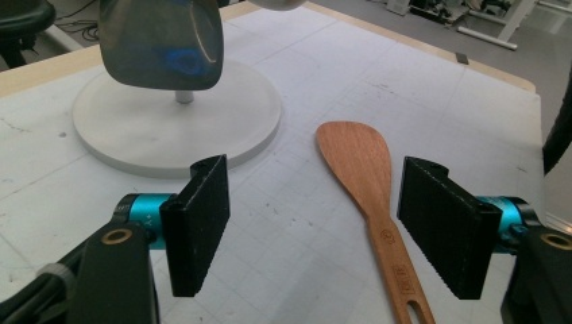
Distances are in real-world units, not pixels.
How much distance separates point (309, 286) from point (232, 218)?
0.078 metres

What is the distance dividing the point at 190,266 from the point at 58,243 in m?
0.183

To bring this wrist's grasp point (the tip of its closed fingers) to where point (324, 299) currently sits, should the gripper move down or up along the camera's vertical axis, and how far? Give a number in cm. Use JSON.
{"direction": "down", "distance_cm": 8.6}

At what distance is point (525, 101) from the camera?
0.447 m

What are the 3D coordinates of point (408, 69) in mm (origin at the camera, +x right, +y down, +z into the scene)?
(197, -149, 472)

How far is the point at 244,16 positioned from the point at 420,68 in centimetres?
31.8

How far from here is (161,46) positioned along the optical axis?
0.222 metres

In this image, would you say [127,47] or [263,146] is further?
[263,146]

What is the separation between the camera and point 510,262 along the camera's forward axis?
0.240 metres

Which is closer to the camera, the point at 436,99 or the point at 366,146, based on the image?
the point at 366,146

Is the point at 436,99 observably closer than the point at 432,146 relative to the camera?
No

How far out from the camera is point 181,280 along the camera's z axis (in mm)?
75

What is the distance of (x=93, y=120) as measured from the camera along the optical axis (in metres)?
0.273

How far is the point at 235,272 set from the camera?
7.97 inches

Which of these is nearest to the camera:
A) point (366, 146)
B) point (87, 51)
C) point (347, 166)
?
point (347, 166)

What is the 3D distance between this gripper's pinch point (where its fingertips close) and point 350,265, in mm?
131

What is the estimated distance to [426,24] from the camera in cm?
257.8

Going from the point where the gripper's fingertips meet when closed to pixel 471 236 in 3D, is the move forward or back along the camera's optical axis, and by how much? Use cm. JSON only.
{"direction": "back", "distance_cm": 4.1}

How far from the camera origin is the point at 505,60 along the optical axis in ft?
7.324

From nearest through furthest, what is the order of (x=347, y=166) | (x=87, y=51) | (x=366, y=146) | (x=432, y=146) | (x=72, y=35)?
(x=347, y=166) < (x=366, y=146) < (x=432, y=146) < (x=87, y=51) < (x=72, y=35)

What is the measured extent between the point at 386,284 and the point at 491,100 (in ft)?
1.237

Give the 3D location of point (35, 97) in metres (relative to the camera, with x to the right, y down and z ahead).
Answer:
(-0.258, -0.066, 0.299)

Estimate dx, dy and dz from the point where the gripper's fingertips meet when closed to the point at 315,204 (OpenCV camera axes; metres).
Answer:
(0.015, 0.030, 0.140)

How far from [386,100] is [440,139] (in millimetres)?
87

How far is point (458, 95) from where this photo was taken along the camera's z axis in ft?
1.421

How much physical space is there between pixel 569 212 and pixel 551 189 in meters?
0.123

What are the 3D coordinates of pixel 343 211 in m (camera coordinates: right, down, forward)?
(0.049, 0.043, 0.252)
